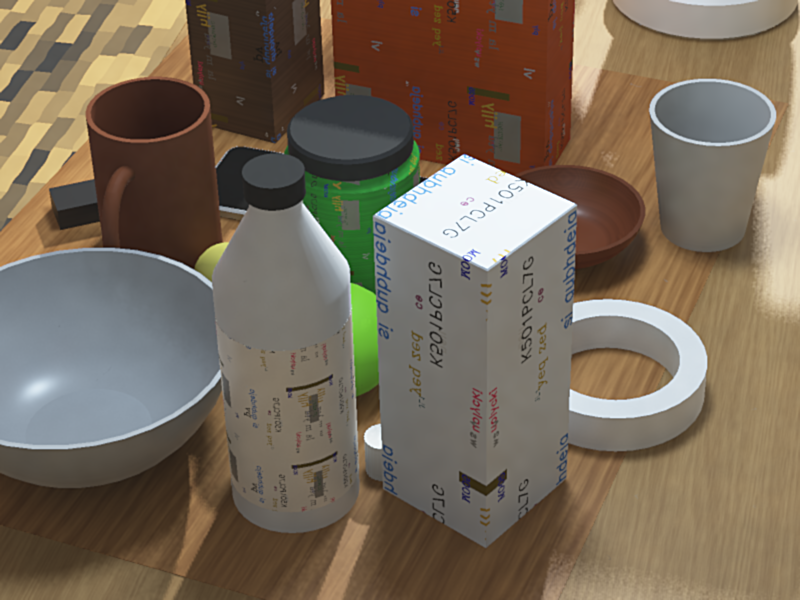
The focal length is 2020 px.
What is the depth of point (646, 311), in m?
1.170
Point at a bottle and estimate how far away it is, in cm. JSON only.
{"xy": [286, 357], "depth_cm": 99.2}
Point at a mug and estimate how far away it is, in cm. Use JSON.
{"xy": [155, 174], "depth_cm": 117.3}
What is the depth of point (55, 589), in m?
1.036
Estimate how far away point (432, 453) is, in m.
1.042
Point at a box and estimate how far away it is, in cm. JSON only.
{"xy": [474, 345], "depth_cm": 97.6}
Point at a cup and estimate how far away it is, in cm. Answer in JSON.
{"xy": [705, 172], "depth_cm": 121.0}
